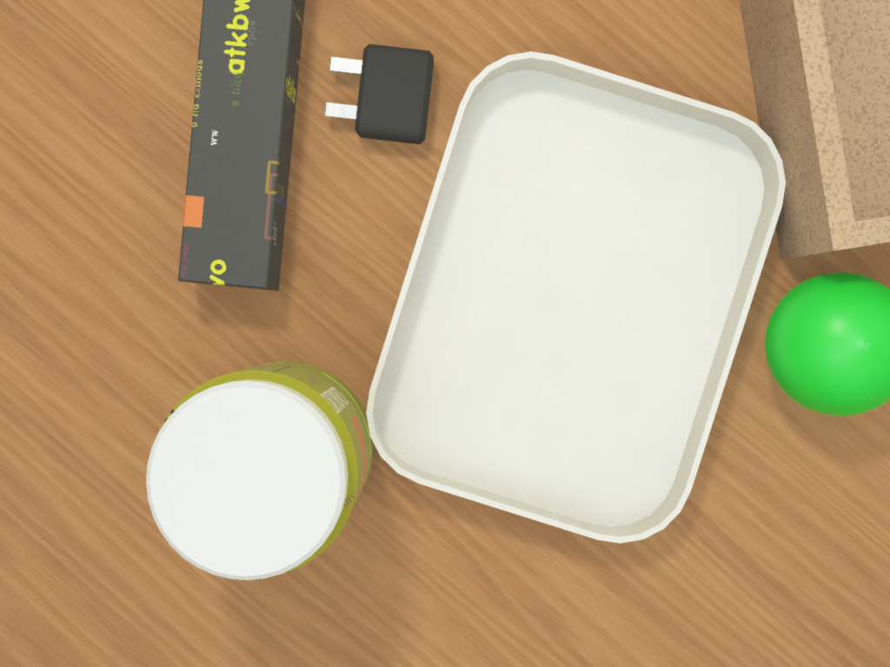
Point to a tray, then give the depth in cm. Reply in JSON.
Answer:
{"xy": [575, 297], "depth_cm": 54.9}

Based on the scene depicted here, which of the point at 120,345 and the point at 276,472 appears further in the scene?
the point at 120,345

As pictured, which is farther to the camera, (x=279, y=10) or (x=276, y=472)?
(x=279, y=10)

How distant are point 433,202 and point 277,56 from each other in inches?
3.85

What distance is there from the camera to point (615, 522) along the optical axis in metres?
0.550

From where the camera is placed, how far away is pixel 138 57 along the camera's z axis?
55.0cm

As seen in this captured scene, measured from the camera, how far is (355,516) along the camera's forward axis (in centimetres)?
55.3

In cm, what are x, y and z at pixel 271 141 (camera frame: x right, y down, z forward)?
(-8.0, -8.8, 51.4)

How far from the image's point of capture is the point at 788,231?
532 mm

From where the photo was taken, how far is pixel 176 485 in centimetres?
43.1

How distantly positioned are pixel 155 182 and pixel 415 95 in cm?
13.6

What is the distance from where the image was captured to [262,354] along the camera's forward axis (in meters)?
0.552

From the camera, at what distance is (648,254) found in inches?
21.59

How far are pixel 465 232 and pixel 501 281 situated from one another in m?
0.030

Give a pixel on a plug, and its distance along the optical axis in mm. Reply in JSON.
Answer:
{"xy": [388, 93], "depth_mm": 531}

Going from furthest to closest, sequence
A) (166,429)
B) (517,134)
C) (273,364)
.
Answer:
(517,134) > (273,364) > (166,429)

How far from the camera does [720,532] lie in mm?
553

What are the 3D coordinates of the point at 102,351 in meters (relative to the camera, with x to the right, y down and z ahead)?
(-0.169, 0.009, 0.552)
